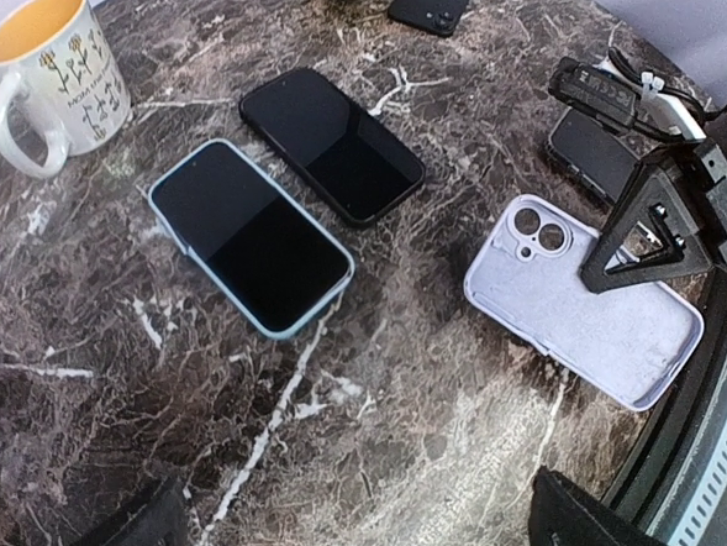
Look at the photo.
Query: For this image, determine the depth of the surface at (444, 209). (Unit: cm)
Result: approximately 30.6 cm
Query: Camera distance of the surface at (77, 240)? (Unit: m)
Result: approximately 0.269 m
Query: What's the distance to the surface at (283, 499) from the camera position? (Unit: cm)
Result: approximately 22.7 cm
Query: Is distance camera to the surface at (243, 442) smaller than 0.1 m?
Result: no
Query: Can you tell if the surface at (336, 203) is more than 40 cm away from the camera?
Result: no
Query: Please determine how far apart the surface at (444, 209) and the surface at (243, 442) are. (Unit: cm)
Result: approximately 21.2 cm
